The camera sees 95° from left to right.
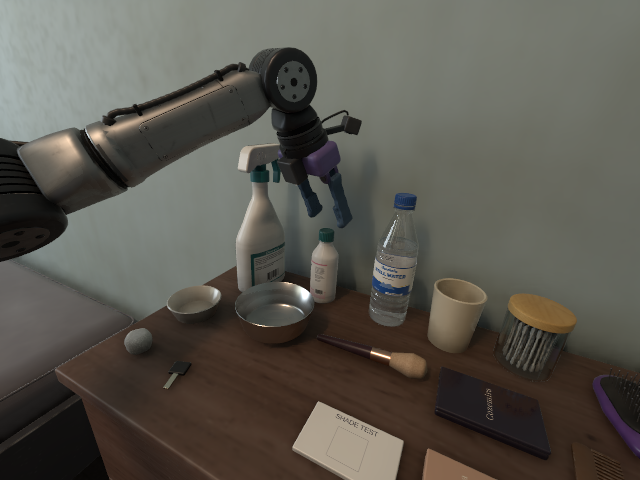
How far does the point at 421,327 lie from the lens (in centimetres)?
48.9

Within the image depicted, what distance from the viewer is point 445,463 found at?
10.92 inches

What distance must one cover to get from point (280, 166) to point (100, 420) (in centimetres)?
42.0

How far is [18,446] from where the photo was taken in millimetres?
633

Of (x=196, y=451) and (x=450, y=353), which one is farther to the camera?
(x=450, y=353)

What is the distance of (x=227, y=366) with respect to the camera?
1.282 ft

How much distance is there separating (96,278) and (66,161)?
40.48 inches

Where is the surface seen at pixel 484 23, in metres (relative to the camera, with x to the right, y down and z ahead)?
(0.216, -0.285, 0.385)

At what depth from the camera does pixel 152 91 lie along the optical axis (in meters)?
0.674

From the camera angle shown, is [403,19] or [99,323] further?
[99,323]

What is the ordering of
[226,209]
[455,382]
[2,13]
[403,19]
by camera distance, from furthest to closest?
[2,13] → [226,209] → [403,19] → [455,382]

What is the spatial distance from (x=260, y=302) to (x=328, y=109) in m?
0.354

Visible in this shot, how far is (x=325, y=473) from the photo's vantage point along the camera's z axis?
0.277 meters

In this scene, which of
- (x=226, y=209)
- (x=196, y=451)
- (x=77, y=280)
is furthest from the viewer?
(x=77, y=280)

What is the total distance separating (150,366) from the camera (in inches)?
15.13

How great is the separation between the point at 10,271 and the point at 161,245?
0.752 m

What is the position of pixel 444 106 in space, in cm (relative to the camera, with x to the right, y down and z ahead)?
(18.4, -19.8, 43.3)

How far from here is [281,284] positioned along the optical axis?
0.505 m

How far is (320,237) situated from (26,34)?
1.038 meters

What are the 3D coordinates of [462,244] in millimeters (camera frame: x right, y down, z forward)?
(235, 7, 483)

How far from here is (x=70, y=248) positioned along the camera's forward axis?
43.15 inches

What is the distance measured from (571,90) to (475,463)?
449 mm

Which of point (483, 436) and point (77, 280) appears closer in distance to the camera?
point (483, 436)
